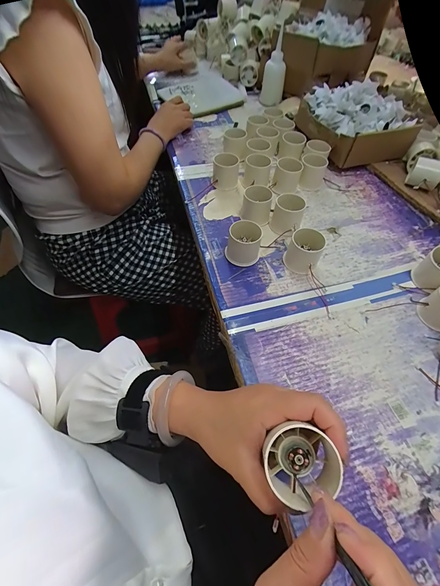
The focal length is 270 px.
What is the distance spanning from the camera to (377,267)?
44.4cm

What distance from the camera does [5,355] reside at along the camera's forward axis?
0.827 ft

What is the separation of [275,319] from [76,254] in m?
0.449

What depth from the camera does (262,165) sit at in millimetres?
530

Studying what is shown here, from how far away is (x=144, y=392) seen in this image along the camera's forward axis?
0.877ft

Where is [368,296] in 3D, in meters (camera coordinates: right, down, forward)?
(0.224, 0.006, 0.411)

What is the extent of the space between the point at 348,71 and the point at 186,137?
1.615 feet

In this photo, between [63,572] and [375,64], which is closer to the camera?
[63,572]

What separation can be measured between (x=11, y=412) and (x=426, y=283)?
513mm

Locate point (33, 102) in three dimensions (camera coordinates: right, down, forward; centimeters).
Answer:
(-27.9, -28.5, 40.9)

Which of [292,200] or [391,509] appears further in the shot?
[292,200]

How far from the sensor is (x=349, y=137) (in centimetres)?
53.9

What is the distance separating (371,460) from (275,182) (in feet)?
1.566

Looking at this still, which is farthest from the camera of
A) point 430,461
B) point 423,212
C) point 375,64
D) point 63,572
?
point 375,64

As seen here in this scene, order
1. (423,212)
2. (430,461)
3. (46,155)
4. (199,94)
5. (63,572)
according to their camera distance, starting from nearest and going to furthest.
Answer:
(63,572), (430,461), (46,155), (423,212), (199,94)

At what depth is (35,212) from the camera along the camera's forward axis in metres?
0.547

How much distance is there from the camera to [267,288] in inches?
16.42

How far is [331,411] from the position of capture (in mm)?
200

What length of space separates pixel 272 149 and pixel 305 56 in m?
0.300

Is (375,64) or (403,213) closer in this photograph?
(403,213)

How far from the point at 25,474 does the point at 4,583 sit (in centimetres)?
5.0

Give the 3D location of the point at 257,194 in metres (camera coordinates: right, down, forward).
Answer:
(0.067, -0.178, 0.496)

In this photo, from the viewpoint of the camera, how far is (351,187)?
1.887ft
